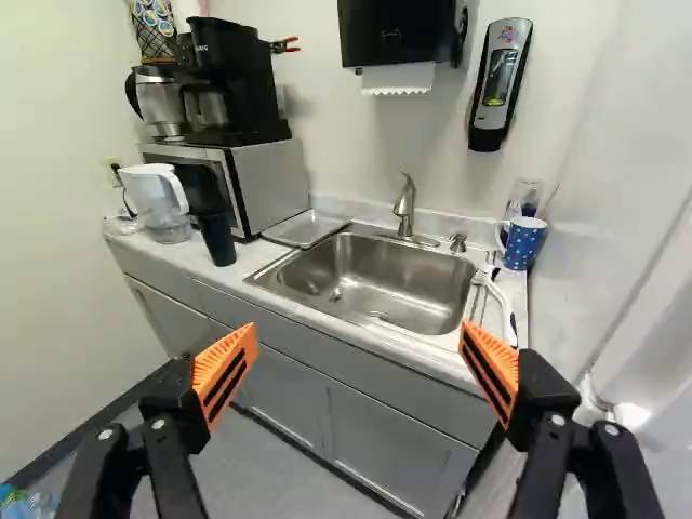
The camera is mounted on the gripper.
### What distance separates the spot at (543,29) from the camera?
About 60.7 cm

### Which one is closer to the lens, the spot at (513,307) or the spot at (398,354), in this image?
The spot at (398,354)

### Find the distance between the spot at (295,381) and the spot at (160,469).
About 75.7 cm

